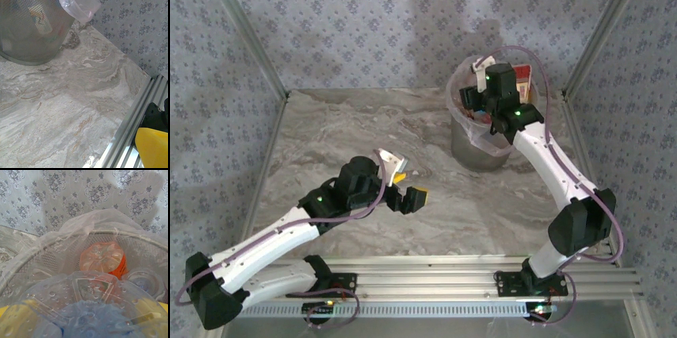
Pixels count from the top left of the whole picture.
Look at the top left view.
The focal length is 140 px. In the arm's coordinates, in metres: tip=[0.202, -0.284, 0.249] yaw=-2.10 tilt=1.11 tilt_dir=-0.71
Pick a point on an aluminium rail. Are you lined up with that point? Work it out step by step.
Aluminium rail: pixel (128, 134)
Where the gripper would land if it went straight down: (27, 166)
Error right in the picture ≈ 0.275 m
Error up in the picture ≈ 0.092 m
Picture right, in the arm's axes = (cos(yaw), sin(yaw)) = (cos(-2.10), sin(-2.10)) = (-0.505, -0.863)
Picture up, in the arm's axes = (-sin(yaw), cos(yaw)) = (0.863, -0.505)
Move = error right × picture right + error up × picture up = 0.275 × (-0.505, -0.863) + 0.092 × (0.863, -0.505) = (-0.059, -0.284) m
Goal = tip + move = (0.202, -0.284) + (-0.059, -0.284) = (0.143, -0.568) m
Distance to move = √((-0.059)² + (-0.284)²) = 0.290 m
Lined up (within 0.02 m)? 0.290 ≥ 0.02, so no
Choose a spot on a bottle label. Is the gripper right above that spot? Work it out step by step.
Bottle label: pixel (40, 18)
Where the gripper would land if it went straight down: (27, 166)
Error right in the picture ≈ -0.034 m, ignoring height (the point only appears right of the landing spot because of the viewpoint)
Error up in the picture ≈ 0.250 m
Picture right, in the arm's axes = (cos(yaw), sin(yaw)) = (cos(-2.10), sin(-2.10)) = (-0.505, -0.863)
Picture up, in the arm's axes = (-sin(yaw), cos(yaw)) = (0.863, -0.505)
Move = error right × picture right + error up × picture up = -0.034 × (-0.505, -0.863) + 0.250 × (0.863, -0.505) = (0.233, -0.097) m
Goal = tip + move = (0.202, -0.284) + (0.233, -0.097) = (0.435, -0.381) m
Distance to move = √(0.233² + (-0.097)²) = 0.252 m
Lined up (within 0.02 m)? 0.252 ≥ 0.02, so no
